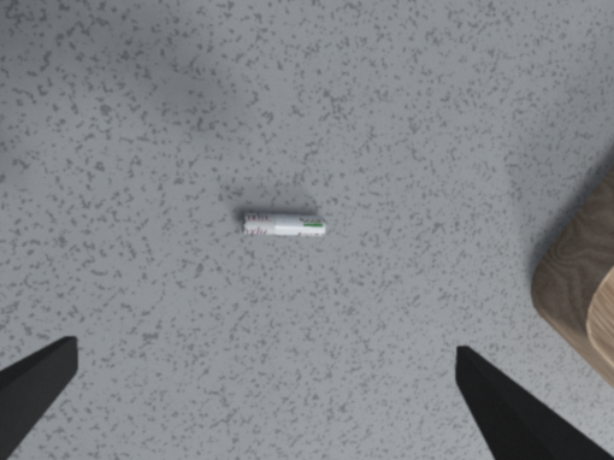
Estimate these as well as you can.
Say how far the tool tip is from the battery located at (282, 224). Report lengths in centimetres.
Answer:
11.0 cm
Which way should you move, and how far in each direction, so you point directly at the spot at pixel (133, 416) in centimetres?
Answer:
Left 7.9 cm, down 8.5 cm
How far off is the spot at pixel (133, 416) from whoever took this picture in centimetres?
Answer:
24.4 cm
